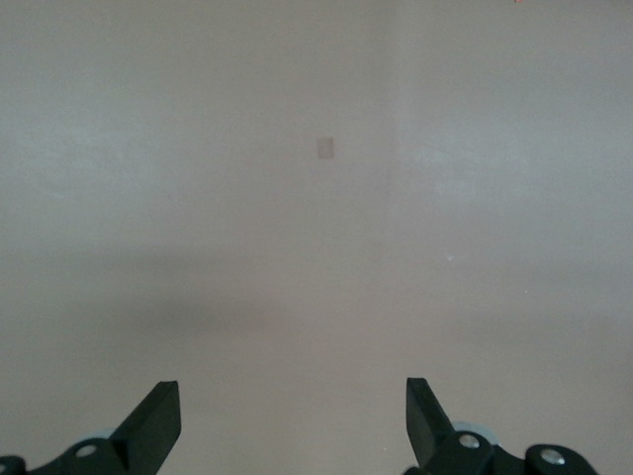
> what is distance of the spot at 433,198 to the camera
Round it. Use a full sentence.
Along the camera's viewing axis, the spot at 433,198 is 56 centimeters out.
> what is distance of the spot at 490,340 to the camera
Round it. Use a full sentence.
Along the camera's viewing axis, the spot at 490,340 is 59 centimeters out.
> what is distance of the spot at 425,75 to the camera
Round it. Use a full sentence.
Along the camera's viewing axis, the spot at 425,75 is 54 centimeters out.
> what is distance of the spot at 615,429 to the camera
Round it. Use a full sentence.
Along the camera's viewing axis, the spot at 615,429 is 61 centimeters out.
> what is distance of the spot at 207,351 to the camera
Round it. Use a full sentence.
Along the camera's viewing axis, the spot at 207,351 is 58 centimeters out.
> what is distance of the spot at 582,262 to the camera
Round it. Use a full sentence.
Along the camera's viewing axis, the spot at 582,262 is 57 centimeters out.
